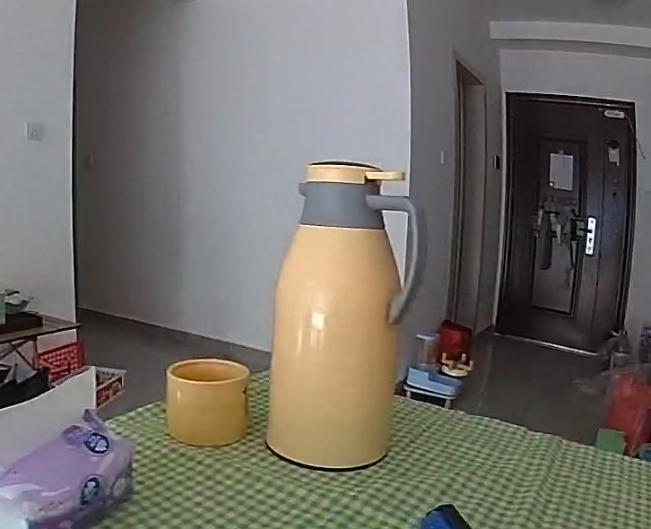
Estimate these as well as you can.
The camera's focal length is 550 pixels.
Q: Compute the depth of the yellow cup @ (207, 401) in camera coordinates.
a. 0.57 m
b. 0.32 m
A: a
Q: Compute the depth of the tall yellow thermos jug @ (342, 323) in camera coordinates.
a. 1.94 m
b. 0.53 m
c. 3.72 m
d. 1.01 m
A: b
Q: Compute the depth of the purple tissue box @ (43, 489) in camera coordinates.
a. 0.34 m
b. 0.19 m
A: a
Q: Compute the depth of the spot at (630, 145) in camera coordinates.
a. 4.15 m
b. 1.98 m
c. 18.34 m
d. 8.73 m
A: a
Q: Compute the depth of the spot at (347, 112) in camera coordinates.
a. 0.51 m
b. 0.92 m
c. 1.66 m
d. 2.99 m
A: d
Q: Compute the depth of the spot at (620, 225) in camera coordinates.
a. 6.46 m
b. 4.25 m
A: b
